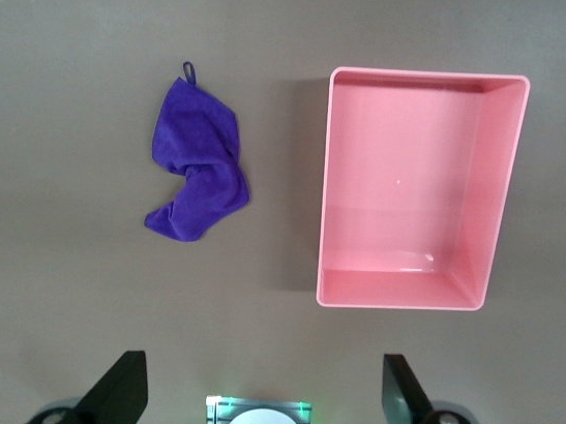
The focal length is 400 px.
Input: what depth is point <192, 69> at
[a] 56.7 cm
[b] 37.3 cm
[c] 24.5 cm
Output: a
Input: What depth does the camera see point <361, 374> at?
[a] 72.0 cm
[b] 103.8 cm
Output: a
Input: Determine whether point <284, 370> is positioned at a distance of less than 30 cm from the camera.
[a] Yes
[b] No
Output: b
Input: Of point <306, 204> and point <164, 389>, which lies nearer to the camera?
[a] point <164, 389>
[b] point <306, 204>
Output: b
